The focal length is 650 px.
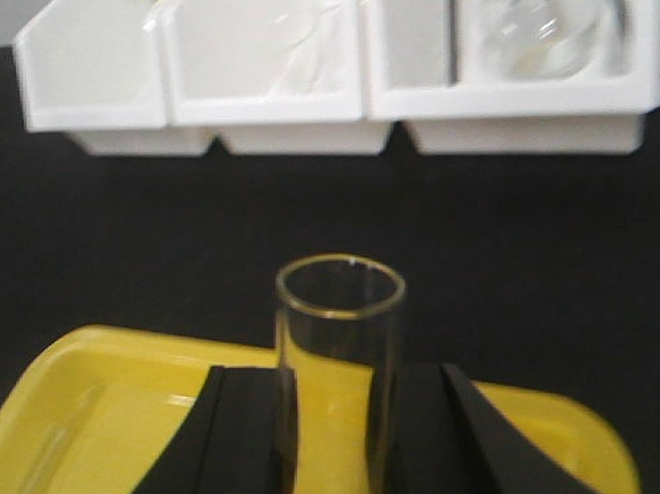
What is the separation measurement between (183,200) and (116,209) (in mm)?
65

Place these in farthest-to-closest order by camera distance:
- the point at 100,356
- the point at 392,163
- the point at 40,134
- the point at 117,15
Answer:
the point at 40,134, the point at 117,15, the point at 392,163, the point at 100,356

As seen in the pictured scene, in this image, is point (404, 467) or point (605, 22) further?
point (605, 22)

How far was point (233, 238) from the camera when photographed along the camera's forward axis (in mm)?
452

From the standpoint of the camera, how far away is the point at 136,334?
383 mm

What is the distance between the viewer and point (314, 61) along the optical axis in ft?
1.792

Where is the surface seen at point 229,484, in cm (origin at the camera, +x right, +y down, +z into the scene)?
(-1.3, 3.2, 8.7)

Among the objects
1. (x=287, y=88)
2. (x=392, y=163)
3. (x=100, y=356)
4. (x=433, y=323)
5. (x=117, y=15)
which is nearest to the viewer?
(x=433, y=323)

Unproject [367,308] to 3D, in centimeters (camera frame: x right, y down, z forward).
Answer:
(0.6, 1.0, 10.8)

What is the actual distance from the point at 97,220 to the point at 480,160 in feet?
1.008

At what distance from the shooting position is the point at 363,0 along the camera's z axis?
1.244 ft

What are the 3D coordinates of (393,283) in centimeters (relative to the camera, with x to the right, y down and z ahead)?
(1.1, 0.6, 11.1)

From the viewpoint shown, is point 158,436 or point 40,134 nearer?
point 158,436

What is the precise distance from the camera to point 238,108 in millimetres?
436

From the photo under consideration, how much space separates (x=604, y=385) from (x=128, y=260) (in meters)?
0.332

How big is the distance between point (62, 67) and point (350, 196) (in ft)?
0.971

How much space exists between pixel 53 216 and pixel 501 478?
1.778 feet

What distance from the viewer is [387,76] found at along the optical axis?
1.251ft

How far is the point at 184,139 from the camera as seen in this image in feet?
1.700

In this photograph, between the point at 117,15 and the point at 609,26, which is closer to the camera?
the point at 609,26

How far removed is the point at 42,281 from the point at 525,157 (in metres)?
0.364

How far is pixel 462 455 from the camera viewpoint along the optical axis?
95 millimetres

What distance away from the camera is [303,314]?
0.111m
